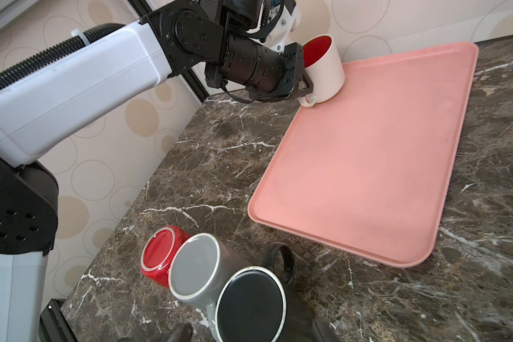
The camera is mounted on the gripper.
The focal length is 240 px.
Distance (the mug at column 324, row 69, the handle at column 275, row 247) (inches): 13
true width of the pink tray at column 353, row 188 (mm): 277
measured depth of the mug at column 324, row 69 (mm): 424
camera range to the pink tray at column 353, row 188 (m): 0.35
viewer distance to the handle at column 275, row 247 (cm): 27
